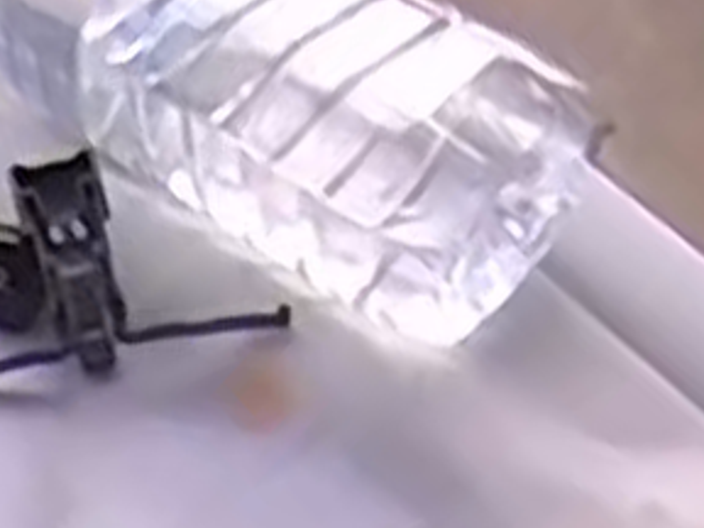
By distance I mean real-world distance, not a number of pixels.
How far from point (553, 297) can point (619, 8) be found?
3.512ft

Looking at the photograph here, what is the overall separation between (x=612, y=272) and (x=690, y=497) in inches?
2.73

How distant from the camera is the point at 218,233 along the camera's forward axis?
43.4 cm

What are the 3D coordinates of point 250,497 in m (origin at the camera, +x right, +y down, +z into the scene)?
(-0.021, 0.048, 0.394)

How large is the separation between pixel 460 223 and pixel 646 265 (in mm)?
52

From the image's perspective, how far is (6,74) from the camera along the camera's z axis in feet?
1.505

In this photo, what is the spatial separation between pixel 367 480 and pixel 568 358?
6.5 cm

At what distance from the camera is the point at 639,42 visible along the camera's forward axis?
1482mm

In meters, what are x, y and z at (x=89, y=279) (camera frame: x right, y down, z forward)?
(-0.058, 0.004, 0.417)

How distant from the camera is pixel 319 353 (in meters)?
0.412

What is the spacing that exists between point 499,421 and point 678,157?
1.060m

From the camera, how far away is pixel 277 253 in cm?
42.9

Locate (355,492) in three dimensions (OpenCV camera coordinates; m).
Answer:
(0.001, 0.047, 0.393)

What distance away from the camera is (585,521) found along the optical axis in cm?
38.7

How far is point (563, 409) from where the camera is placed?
419 millimetres

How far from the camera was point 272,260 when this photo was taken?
1.407 ft

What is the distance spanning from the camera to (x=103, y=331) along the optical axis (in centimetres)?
41.5
